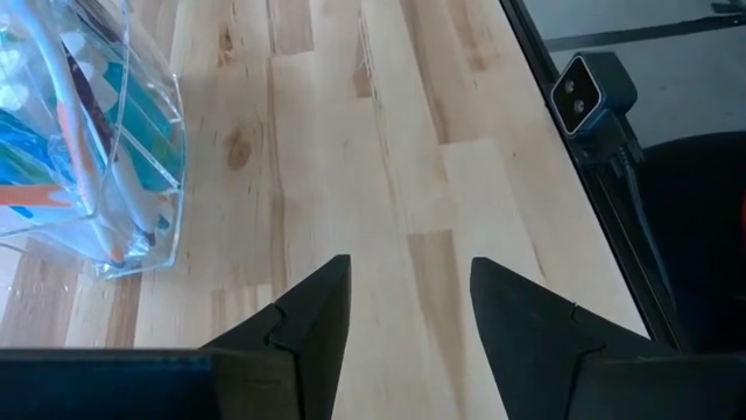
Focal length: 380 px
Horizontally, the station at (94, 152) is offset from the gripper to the left.
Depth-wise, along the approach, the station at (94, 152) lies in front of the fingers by 3.3 inches.
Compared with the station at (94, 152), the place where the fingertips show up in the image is lower.
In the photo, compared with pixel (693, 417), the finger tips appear higher.
